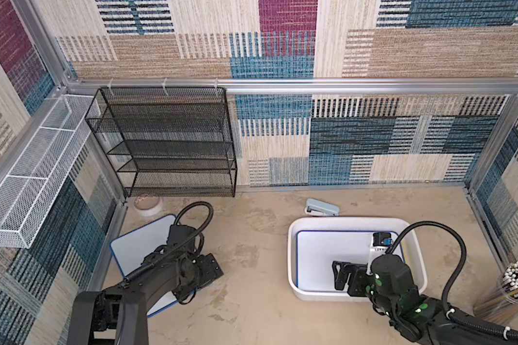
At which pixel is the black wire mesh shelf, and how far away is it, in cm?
(160, 141), 111.8 cm
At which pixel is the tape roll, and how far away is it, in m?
(144, 204), 1.192 m
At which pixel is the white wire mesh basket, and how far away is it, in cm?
(13, 215), 71.6 cm
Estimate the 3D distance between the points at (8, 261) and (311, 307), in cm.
68.2
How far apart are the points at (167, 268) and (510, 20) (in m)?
0.95
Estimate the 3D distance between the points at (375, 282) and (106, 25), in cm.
82.5
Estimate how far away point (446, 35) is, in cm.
88.6
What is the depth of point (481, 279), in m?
1.01
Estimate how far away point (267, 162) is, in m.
1.19
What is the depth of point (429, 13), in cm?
84.4
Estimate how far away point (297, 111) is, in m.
1.05
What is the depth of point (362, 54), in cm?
92.3
